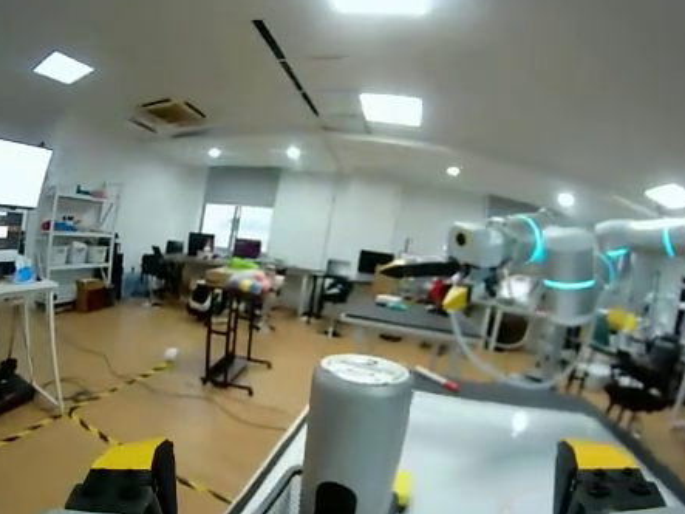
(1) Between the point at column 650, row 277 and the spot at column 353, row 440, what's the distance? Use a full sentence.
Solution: The distance from the point at column 650, row 277 to the spot at column 353, row 440 is 585 cm.
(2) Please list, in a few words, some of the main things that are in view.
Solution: Robot arm, grey cylinder, tables, shelves, monitors, chairs, ceiling lights
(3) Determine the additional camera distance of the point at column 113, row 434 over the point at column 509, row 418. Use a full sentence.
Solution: The camera's distance to the point at column 113, row 434 is greater than its distance to the point at column 509, row 418 by 71 cm.
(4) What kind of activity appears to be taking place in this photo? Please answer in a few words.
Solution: Robotic manipulation at a table
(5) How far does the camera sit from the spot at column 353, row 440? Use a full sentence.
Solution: The camera sees the spot at column 353, row 440 at a depth of 12 cm.
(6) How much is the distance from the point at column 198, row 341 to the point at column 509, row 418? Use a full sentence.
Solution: The vector from the point at column 198, row 341 to the point at column 509, row 418 has a length of 320 cm.
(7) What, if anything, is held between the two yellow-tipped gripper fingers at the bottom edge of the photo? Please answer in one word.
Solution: Nothing
